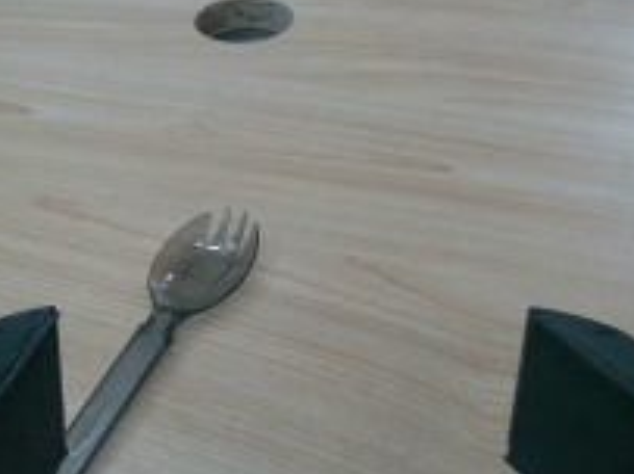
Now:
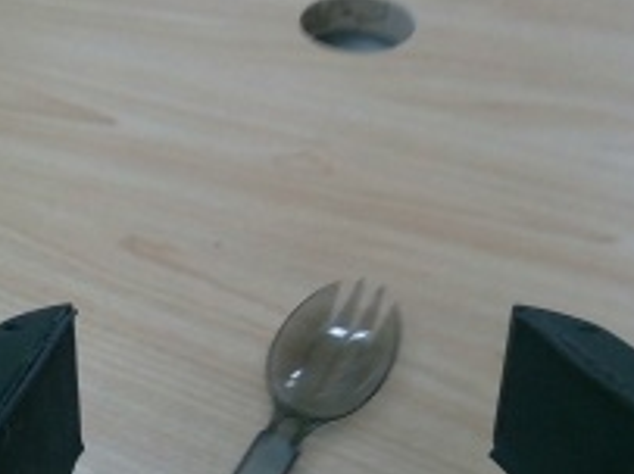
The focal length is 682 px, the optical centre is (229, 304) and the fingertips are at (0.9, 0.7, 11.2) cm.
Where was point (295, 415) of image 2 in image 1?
[168, 311]
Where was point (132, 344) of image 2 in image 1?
[41, 276]
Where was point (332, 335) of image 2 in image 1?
[205, 251]
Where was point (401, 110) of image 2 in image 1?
[277, 84]
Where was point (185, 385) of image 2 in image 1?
[83, 301]
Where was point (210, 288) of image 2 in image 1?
[107, 229]
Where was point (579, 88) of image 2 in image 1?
[429, 58]
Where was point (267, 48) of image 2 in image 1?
[164, 44]
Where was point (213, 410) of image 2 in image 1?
[107, 317]
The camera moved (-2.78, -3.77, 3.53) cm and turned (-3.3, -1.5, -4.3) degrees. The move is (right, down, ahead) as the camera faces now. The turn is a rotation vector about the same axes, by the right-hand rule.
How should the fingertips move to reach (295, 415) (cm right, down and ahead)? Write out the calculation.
Match in image 1: (168, 311)
Lens distortion: small
Without the rotation = (168, 311) rotated by (3.3, 1.5, 4.3) degrees = (187, 268)
Parallax in y = 268 − 415 = -147 px
Pixels from centre = 268 − 304 = -36 px
Depth = (focal length × move down − pixels from centre × move ahead) ÷ parallax = (682 × (-3.77) − (-36) × 3.53) ÷ (-147) = (-2571.14 − (-127.08)) ÷ (-147) = -2444.06 ÷ (-147) = 16.6 cm
Right of the camera = (x − centre x) × depth ÷ focal length = (295 − 229) × 16.6 ÷ 682 = 1.6 cm
Down from the camera = (y − centre y) × depth ÷ focal length = (415 − 304) × 16.6 ÷ 682 = 2.7 cm
Offset = (right, down, depth) − fingertips = (1.6, 2.7, 16.6) − (0.9, 0.7, 11.2) = (0.7, 2.0, 5.4) cm
Would the fingertips close on that exact spot? no
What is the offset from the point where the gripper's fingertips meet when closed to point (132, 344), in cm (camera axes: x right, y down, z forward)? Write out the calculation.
Match in image 1: (41, 276)
Lens distortion: small
Without the rotation = (41, 276) rotated by (3.3, 1.5, 4.3) degrees = (63, 224)
Parallax in y = 224 − 344 = -120 px
Pixels from centre = 224 − 304 = -80 px
Depth = (focal length × move down − pixels from centre × move ahead) ÷ parallax = (682 × (-3.77) − (-80) × 3.53) ÷ (-120) = (-2571.14 − (-282.4)) ÷ (-120) = -2288.74 ÷ (-120) = 19.1 cm
Right of the camera = (x − centre x) × depth ÷ focal length = (132 − 229) × 19.1 ÷ 682 = -2.7 cm
Down from the camera = (y − centre y) × depth ÷ focal length = (344 − 304) × 19.1 ÷ 682 = 1.1 cm
Offset = (right, down, depth) − fingertips = (-2.7, 1.1, 19.1) − (0.9, 0.7, 11.2) = (-3.6, 0.4, 7.9) cm
Would the fingertips close on that exact spot? no
